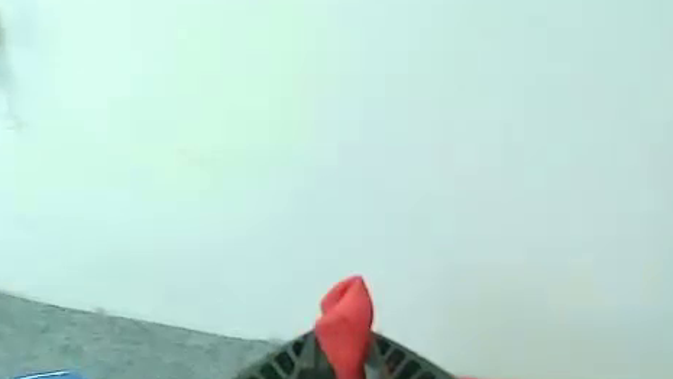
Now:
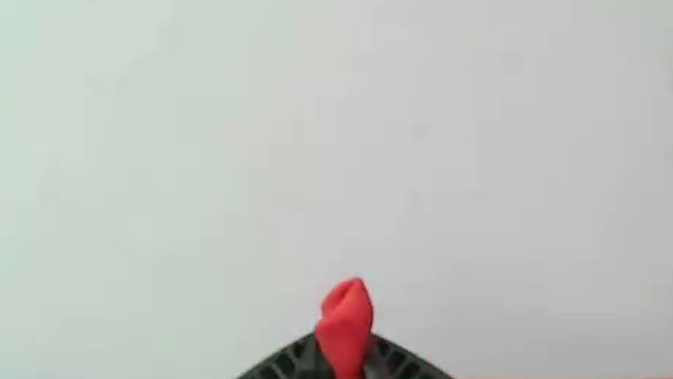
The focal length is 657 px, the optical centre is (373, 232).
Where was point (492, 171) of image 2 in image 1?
[539, 92]
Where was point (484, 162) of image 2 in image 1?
[531, 83]
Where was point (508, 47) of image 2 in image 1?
out of view
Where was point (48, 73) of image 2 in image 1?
out of view
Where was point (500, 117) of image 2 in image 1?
[550, 41]
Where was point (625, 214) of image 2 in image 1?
[658, 141]
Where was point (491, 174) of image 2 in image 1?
[537, 95]
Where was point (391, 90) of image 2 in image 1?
[453, 9]
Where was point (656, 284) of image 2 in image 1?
out of view
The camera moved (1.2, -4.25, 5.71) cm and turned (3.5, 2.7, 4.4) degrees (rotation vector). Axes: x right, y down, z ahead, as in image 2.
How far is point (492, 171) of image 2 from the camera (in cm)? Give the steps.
In image 1: (539, 92)
Lens distortion: small
Corrected for the turn = (539, 92) rotated by (-3.5, -2.7, -4.4) degrees = (495, 124)
Shift in y = 124 - 171 = -47 px
Pixels from centre = 124 - 232 = -108 px
Depth = (focal length · move down - pixels from centre · move ahead) / shift = (657 · (-4.25) - (-108) · 5.71) / (-47) = (-2792.25 - (-616.68)) / (-47) = -2175.57 / (-47) = 46.3 cm
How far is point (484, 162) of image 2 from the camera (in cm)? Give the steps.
In image 1: (531, 83)
Lens distortion: small
Corrected for the turn = (531, 83) rotated by (-3.5, -2.7, -4.4) degrees = (487, 116)
Shift in y = 116 - 162 = -46 px
Pixels from centre = 116 - 232 = -116 px
Depth = (focal length · move down - pixels from centre · move ahead) / shift = (657 · (-4.25) - (-116) · 5.71) / (-46) = (-2792.25 - (-662.36)) / (-46) = -2129.89 / (-46) = 46.3 cm
